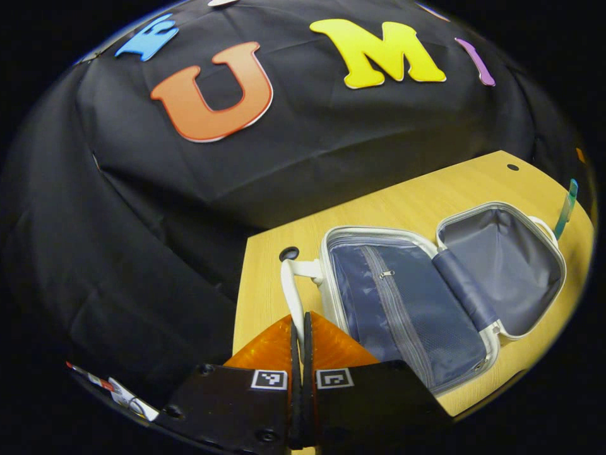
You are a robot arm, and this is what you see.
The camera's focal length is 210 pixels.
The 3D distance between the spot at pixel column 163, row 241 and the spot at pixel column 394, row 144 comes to 26.9 in.
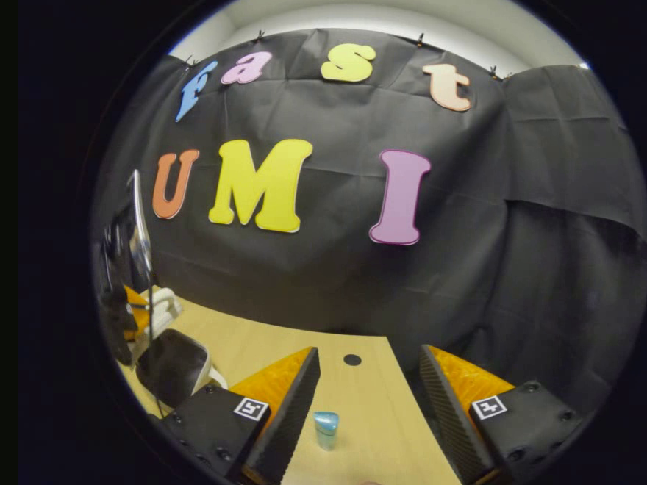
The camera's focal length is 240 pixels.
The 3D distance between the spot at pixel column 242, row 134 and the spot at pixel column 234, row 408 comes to 33.3 in.
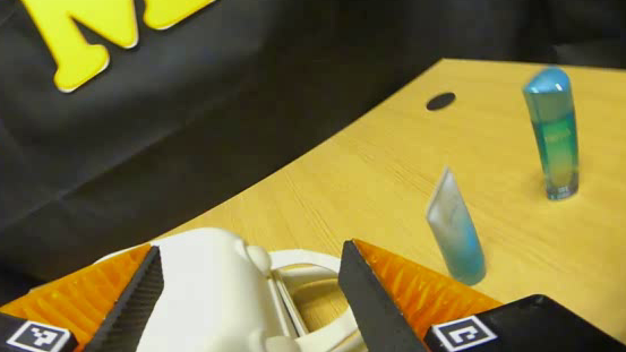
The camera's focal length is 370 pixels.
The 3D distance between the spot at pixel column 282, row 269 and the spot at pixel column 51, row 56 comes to 19.6 in.
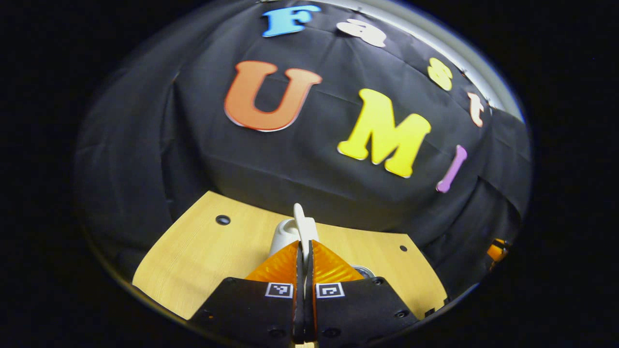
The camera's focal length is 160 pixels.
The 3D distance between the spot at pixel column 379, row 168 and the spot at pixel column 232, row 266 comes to 22.8 in.
